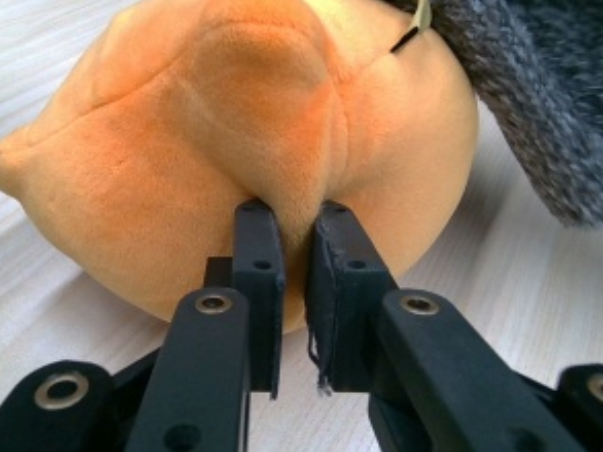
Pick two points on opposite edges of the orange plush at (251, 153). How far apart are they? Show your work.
Actual size ≈ 10.4 cm
Edges: (118, 294), (391, 7)
Apparent size = √((391 − 118)² + (294 − 7)²) = 396 px
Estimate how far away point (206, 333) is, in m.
0.063
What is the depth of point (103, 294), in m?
0.165
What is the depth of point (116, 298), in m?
0.164
